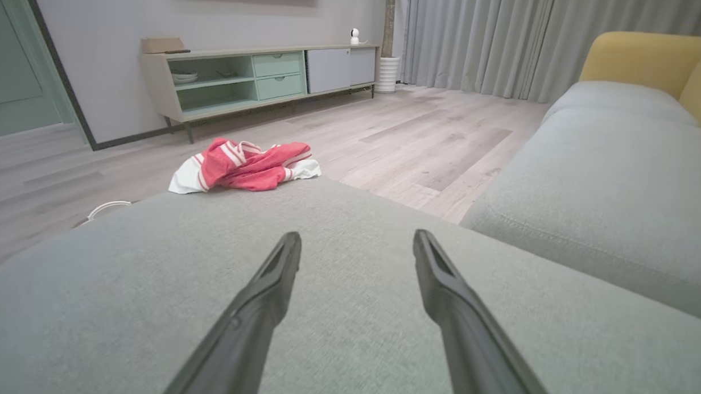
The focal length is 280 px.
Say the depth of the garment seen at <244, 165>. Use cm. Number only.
48.0

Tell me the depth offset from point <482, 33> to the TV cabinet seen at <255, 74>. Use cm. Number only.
-118.2

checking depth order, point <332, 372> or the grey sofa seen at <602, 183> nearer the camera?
point <332, 372>

